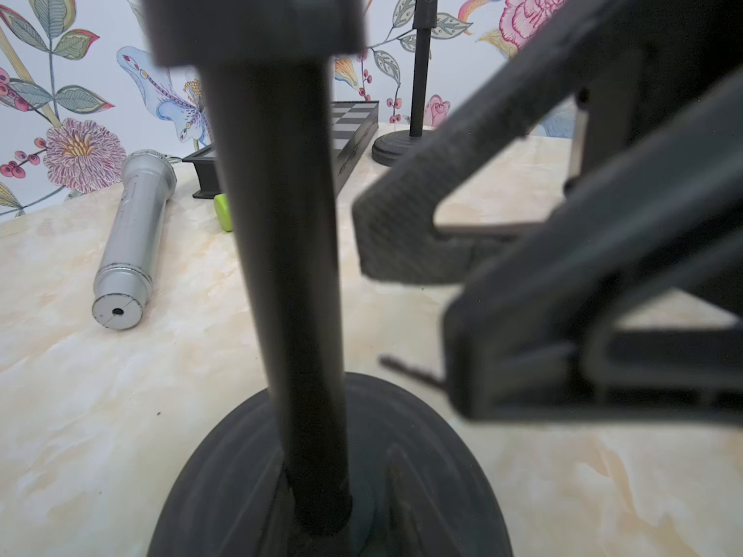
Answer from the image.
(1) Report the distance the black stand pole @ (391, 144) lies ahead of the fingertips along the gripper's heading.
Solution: 15.3 in
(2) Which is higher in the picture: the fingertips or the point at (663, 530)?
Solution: the fingertips
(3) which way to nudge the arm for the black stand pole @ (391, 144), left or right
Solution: right
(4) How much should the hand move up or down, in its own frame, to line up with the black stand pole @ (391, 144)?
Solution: up: 1.7 in
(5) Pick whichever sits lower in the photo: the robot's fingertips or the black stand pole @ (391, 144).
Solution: the robot's fingertips
